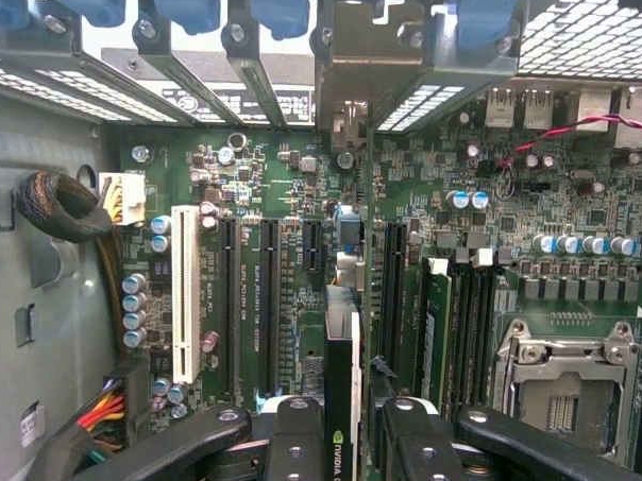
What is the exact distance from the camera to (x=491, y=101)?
0.619 ft

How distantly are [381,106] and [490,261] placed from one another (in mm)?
95

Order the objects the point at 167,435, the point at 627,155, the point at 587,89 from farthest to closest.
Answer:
1. the point at 627,155
2. the point at 587,89
3. the point at 167,435

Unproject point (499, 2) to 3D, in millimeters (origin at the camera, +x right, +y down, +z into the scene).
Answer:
(35, -47, 81)

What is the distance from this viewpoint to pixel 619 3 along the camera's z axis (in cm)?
8.1

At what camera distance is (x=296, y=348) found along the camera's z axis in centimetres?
21.6

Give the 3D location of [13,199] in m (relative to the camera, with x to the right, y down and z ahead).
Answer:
(-0.107, -0.014, 0.144)

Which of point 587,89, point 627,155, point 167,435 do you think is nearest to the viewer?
point 167,435

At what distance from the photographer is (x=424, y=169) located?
207 mm

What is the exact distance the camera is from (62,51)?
95 mm

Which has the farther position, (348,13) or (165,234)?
(165,234)

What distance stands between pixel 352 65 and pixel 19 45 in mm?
76

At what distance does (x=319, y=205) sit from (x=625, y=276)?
0.163 meters

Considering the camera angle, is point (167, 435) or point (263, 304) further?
point (263, 304)

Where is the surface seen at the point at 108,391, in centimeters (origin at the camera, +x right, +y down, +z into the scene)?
(-9.6, 6.8, 18.8)

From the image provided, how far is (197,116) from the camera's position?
7.16 inches

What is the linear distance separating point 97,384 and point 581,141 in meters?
0.263

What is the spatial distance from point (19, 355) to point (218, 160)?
0.114m

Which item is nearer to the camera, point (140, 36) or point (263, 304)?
point (140, 36)

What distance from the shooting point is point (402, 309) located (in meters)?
0.213

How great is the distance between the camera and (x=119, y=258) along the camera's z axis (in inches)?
8.10

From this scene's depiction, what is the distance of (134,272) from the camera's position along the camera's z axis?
210 mm

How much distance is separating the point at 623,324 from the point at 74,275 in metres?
0.269
